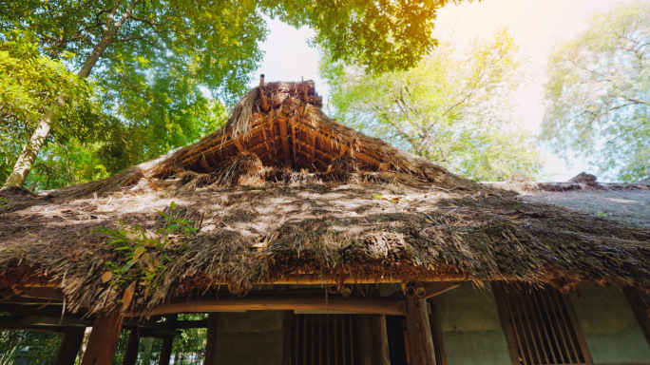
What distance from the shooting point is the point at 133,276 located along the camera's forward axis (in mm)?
1950

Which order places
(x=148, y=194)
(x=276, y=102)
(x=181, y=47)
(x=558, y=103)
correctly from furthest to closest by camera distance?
1. (x=558, y=103)
2. (x=181, y=47)
3. (x=276, y=102)
4. (x=148, y=194)

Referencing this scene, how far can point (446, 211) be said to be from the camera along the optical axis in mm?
2754

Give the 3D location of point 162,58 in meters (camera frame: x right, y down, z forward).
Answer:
(-5.15, -3.94, 8.66)

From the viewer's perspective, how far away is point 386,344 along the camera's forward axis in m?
3.54

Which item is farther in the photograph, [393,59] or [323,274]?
[393,59]

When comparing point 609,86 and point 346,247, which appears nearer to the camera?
point 346,247

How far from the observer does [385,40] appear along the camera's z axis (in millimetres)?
4609

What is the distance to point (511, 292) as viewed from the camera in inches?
170

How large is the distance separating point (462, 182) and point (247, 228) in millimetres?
2940

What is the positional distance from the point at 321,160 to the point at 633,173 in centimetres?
1543

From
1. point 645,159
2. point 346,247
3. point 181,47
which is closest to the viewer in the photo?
point 346,247

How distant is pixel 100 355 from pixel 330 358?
290 cm

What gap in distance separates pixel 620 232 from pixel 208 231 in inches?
155

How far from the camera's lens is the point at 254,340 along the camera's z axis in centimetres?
406

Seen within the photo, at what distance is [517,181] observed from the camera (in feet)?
22.0

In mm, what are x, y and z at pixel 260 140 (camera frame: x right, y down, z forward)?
(-1112, -733, 4719)

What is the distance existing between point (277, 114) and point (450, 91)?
1064 cm

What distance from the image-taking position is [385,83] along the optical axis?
41.0 ft

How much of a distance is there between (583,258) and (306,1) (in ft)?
18.2

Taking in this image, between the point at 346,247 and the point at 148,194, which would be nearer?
the point at 346,247

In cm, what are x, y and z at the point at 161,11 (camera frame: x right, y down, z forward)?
(-500, -520, 830)

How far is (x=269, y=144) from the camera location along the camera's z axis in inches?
192
